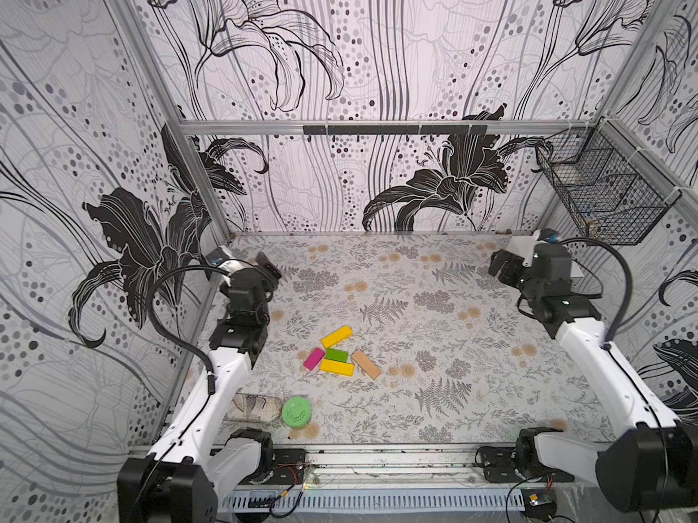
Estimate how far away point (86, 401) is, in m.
0.671
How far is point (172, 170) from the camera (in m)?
0.940
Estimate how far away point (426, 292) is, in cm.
106.9
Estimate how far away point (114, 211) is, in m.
0.714
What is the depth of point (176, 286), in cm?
96.3
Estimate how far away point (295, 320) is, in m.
1.010
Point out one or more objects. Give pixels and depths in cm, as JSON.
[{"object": "green round lid", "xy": [296, 411], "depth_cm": 79.1}, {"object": "black wire basket", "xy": [607, 186], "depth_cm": 90.8}]
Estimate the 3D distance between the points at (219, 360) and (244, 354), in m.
0.037
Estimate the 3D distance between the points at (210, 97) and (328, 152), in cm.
35.0
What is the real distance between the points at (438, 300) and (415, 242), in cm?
26.2
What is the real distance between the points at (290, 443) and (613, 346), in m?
0.701
